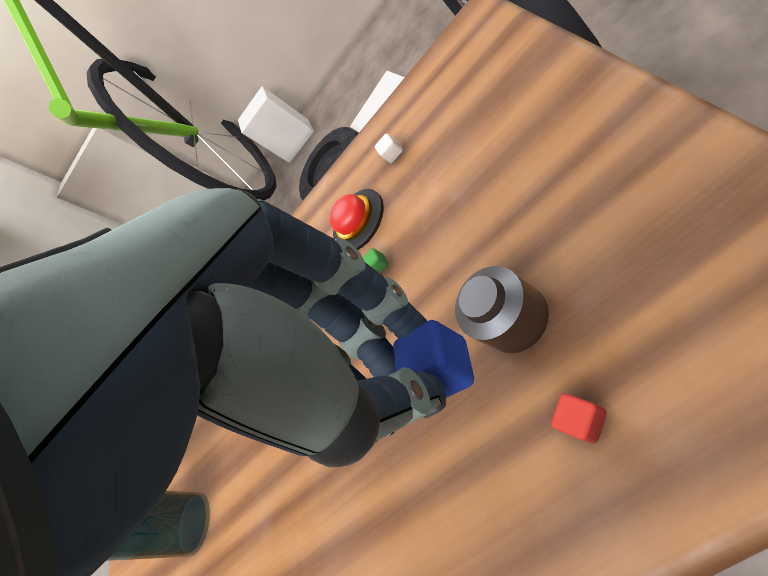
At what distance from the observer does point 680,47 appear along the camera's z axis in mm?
1180

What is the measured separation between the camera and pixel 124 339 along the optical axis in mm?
63

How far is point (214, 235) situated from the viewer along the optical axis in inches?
3.66

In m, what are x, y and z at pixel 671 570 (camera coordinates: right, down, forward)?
(0.131, 0.128, 0.211)

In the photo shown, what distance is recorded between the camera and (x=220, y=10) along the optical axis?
7.061 feet

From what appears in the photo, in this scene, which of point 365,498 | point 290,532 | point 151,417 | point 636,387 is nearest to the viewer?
point 151,417

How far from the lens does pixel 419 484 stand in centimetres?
31.6

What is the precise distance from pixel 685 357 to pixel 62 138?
9.201ft

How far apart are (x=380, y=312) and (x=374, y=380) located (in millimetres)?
40

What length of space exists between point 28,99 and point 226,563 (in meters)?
2.53

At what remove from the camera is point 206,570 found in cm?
44.5

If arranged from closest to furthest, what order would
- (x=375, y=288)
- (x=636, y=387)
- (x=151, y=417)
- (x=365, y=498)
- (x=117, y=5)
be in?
(x=151, y=417), (x=375, y=288), (x=636, y=387), (x=365, y=498), (x=117, y=5)

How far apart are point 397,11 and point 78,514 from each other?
2581 mm

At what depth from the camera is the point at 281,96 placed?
250.5cm

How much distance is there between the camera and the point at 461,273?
0.35m

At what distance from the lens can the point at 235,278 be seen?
9.4cm

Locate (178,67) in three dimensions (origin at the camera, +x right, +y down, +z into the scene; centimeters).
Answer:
(-99.6, -106.9, 225.2)

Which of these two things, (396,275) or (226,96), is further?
(226,96)

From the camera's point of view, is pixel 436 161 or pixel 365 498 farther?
pixel 436 161

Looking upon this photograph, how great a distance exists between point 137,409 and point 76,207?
281.5cm

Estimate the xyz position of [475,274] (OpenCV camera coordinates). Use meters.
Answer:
(0.059, -0.009, 0.299)

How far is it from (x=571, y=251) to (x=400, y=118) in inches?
10.10

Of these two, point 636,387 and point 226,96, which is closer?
point 636,387
